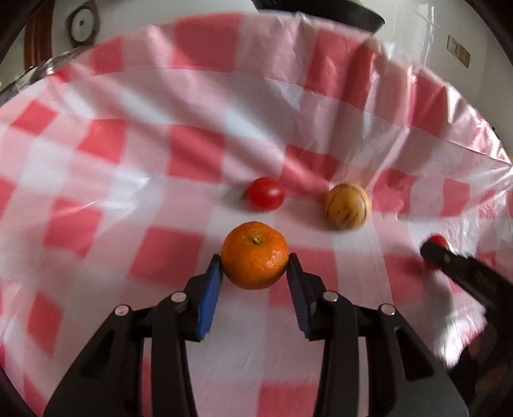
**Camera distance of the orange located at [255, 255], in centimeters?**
It's 10.2cm away.

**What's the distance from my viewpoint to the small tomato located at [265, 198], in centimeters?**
Looks like 16.6cm.

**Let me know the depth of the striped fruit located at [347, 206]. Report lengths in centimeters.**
I'd say 15.3cm.

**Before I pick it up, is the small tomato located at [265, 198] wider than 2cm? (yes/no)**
Yes.

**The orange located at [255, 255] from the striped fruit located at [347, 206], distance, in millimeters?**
About 96mm apart.

